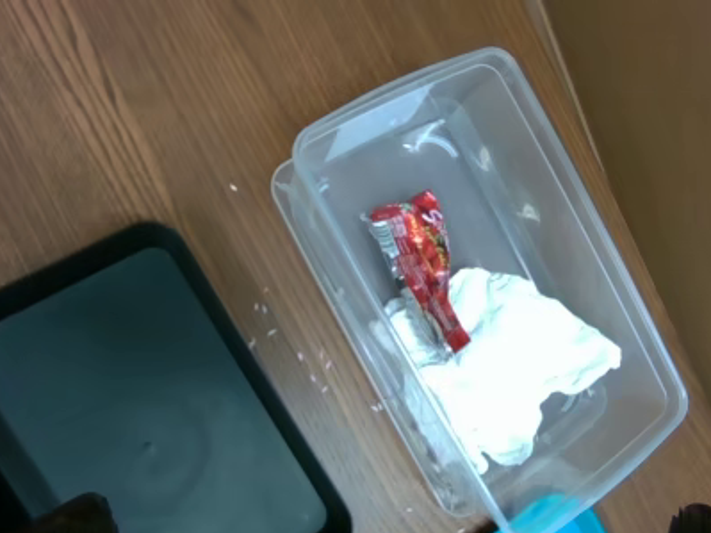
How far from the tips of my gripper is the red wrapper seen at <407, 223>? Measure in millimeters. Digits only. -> 392
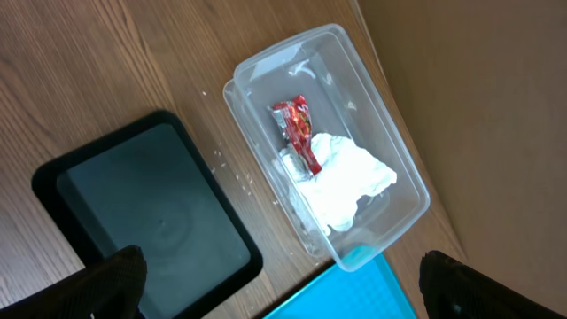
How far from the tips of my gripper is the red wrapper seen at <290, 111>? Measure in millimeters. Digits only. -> 386
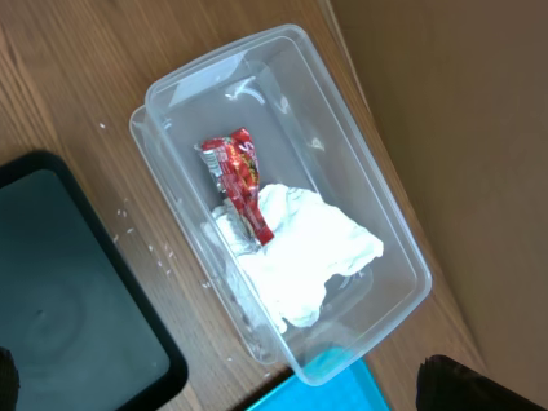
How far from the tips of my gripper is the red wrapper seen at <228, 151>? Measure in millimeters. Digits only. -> 392
